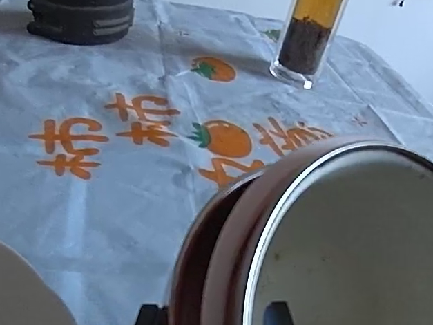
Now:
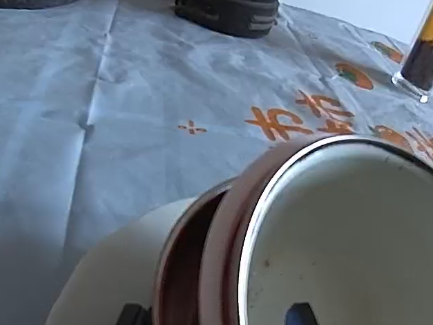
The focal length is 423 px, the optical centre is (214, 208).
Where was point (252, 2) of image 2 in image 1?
[93, 7]
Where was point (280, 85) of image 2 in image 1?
[96, 91]
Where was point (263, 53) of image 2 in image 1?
[101, 59]
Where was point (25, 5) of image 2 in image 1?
out of view
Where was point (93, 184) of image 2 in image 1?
out of view
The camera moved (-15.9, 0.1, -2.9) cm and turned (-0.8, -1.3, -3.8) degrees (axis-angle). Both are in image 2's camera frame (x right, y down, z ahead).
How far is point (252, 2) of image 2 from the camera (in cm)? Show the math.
In image 1: (93, 7)
Lens distortion: too large to triangulate
Depth by eye ≈ 46.0 cm
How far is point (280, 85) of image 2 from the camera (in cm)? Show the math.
In image 1: (96, 91)
Lens distortion: too large to triangulate
Depth by eye ≈ 41.0 cm
